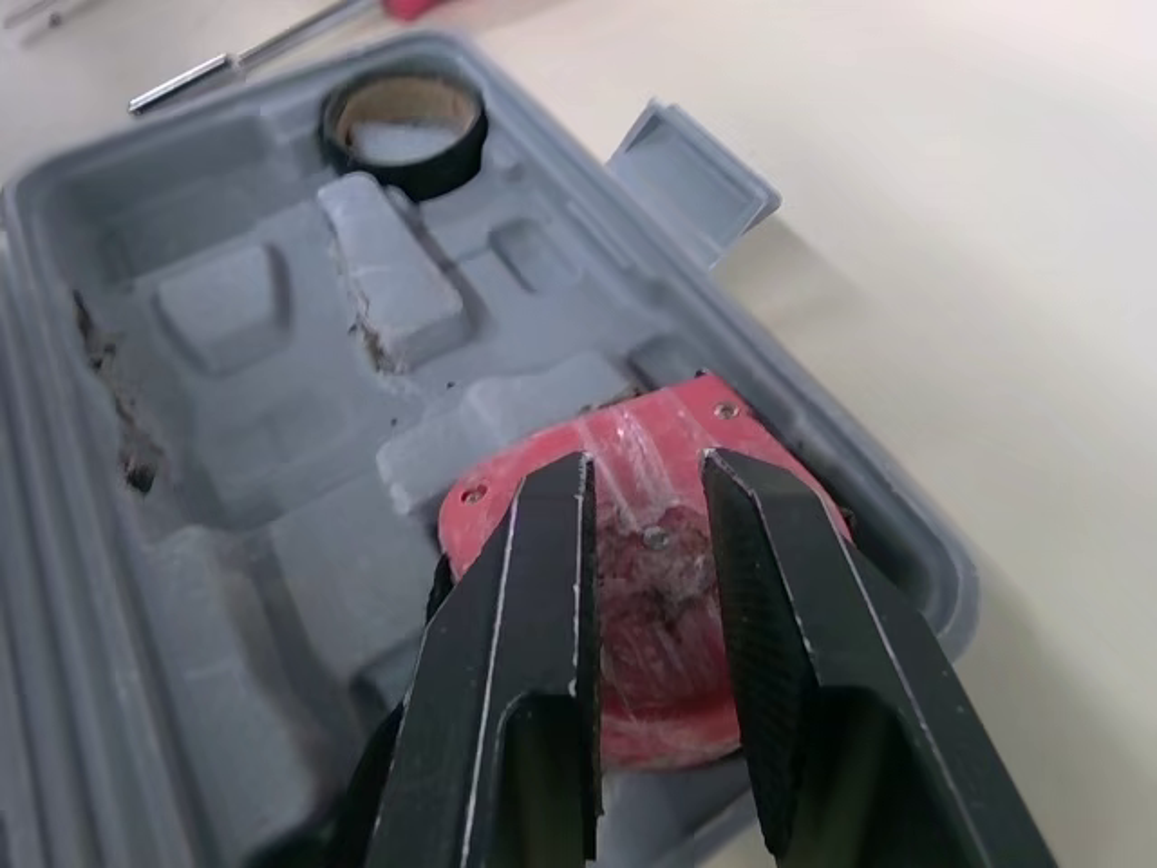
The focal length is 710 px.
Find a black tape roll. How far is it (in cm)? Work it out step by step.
Position in the image: (416, 100)
Edge pixels: (322, 136), (485, 136)
Apparent size = 485 − 322 = 163 px
Physical size ≈ 4.0 cm
Depth = focal length × physical size / apparent size = 710 × 4.0 / 163 = 17.4 cm
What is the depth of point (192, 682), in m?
0.11
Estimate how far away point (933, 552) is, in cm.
11.3
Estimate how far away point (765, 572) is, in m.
0.07
